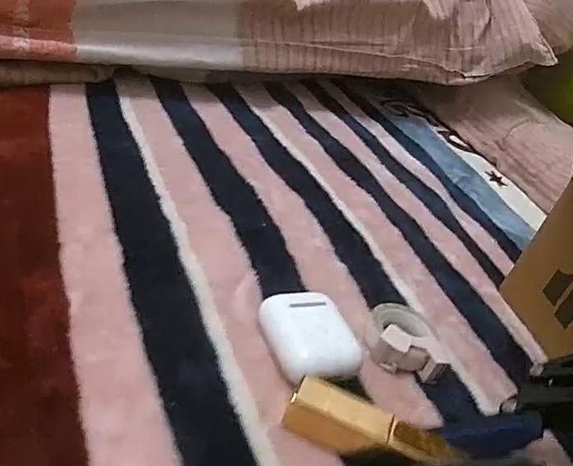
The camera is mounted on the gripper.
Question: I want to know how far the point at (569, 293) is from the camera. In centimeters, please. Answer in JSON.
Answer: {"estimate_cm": 30.8}

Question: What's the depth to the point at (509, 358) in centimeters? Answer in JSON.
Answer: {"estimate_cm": 29.7}

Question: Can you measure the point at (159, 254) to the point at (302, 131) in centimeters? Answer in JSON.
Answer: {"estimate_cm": 27.0}

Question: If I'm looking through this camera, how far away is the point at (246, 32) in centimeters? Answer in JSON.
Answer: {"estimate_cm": 48.5}

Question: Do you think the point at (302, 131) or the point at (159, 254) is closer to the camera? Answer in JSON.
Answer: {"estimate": "point at (159, 254)"}

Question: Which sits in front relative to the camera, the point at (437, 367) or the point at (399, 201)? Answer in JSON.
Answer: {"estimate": "point at (437, 367)"}

